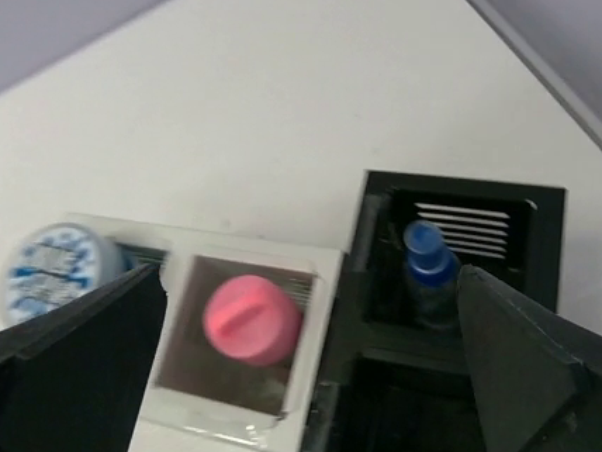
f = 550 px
Operator: How far is the black box seen at (532, 209) from the surface at (567, 349)?
Robot: approx 8.2 inches
Operator: does the black box seen at (532, 209) sit further than 7 inches away from the lens
(yes/no)
Robot: yes
Operator: How much further from the camera does the surface at (505, 6) appear to be than the surface at (244, 311)?
Robot: That's about 10.1 inches.
Operator: Looking at this photo, what's the depth of the surface at (567, 349)?
Robot: Depth: 3.4 inches.
